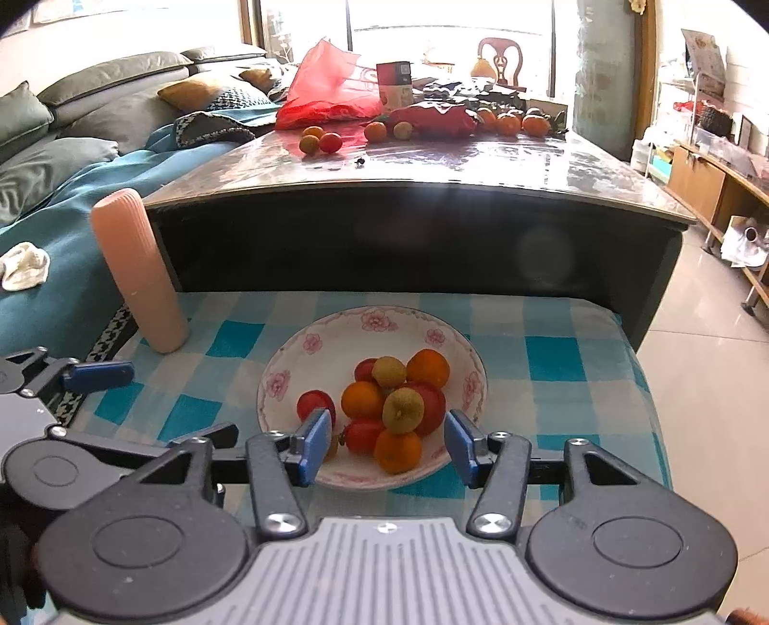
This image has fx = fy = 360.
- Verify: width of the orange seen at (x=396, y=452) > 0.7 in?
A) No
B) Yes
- B
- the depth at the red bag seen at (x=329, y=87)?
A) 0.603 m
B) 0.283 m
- A
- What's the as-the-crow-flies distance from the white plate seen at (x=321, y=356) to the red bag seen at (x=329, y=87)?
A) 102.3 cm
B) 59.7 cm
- B
